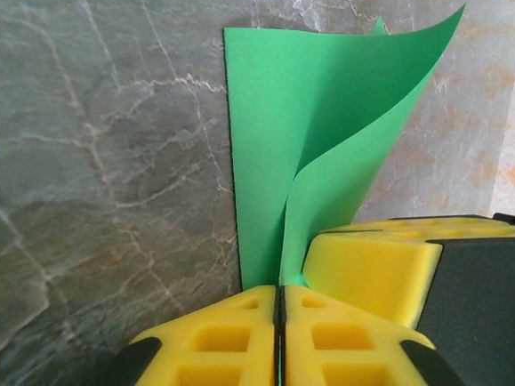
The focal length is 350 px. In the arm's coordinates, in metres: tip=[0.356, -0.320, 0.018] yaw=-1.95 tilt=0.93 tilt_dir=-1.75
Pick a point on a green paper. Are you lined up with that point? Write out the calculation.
Green paper: at (287, 128)
Spot straight below the gripper: (259, 293)
Error right in the image ≈ 0.009 m
Error up in the image ≈ 0.045 m
Image right, in the arm's axes = (cos(yaw), sin(yaw)) = (cos(-1.95), sin(-1.95)) = (-0.370, -0.929)
Image up, in the arm's axes = (-sin(yaw), cos(yaw)) = (0.929, -0.370)
Move = error right · image right + error up · image up = 0.009 · (-0.370, -0.929) + 0.045 · (0.929, -0.370) = (0.038, -0.025) m
Target = tip + move = (0.356, -0.320) + (0.038, -0.025) = (0.394, -0.345) m
Length of the move = √(0.038² + (-0.025)²) = 0.045 m
Lined up (within 0.02 m)? 0.045 ≥ 0.02, so no
